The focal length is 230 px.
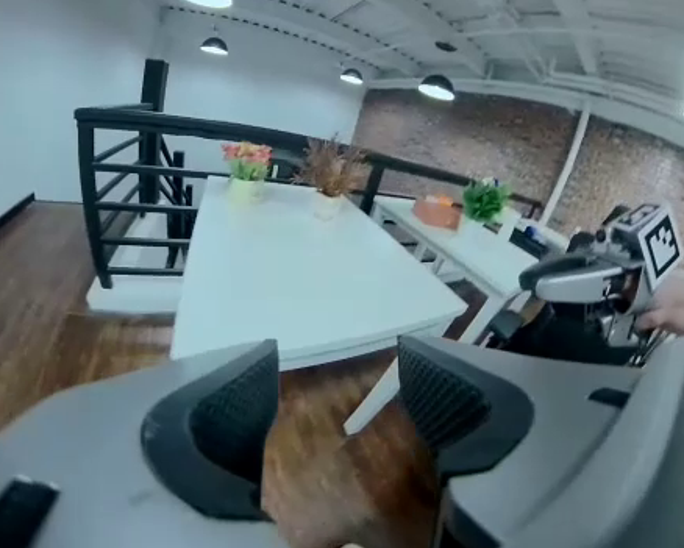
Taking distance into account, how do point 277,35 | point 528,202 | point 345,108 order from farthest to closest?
point 345,108
point 277,35
point 528,202

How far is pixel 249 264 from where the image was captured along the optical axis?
1.648 feet

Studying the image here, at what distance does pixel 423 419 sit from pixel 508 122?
5618 mm

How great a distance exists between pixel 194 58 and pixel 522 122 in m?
7.753

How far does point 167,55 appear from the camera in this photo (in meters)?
3.338

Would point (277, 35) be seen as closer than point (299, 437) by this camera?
No

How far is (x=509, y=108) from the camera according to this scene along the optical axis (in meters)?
3.395

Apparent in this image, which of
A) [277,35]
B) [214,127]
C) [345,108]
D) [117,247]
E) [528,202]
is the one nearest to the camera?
[214,127]

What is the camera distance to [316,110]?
6.061 m

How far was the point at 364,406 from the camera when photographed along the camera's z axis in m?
0.954

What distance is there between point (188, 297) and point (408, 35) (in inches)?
234.06

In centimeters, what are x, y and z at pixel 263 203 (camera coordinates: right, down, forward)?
(-28.5, -24.7, 79.0)

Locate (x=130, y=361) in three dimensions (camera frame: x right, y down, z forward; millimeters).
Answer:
(-992, 472, 900)

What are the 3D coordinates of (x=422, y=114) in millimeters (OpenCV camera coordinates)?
(2273, -4253, 5291)

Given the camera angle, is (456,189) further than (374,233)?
Yes

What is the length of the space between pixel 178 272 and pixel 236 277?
0.994 metres

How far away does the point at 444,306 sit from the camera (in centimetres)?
58.3

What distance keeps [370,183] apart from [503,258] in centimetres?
86.9

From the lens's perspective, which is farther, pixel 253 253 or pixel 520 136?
pixel 520 136

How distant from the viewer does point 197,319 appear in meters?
0.348

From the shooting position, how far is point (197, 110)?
4.548 meters

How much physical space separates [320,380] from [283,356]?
37.84 inches

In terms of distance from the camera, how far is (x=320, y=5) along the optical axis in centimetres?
268.2
